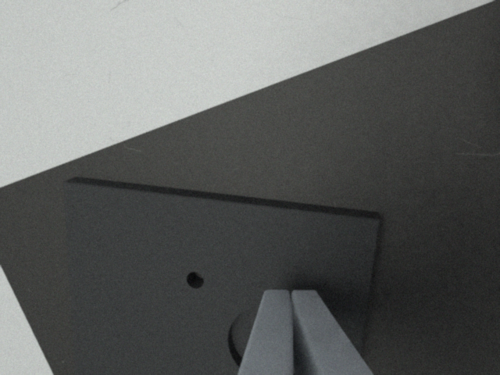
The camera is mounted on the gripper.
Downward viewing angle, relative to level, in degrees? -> ~71 deg
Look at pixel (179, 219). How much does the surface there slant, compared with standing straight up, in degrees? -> ~90 deg
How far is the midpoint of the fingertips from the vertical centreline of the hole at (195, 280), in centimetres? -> ~4 centimeters
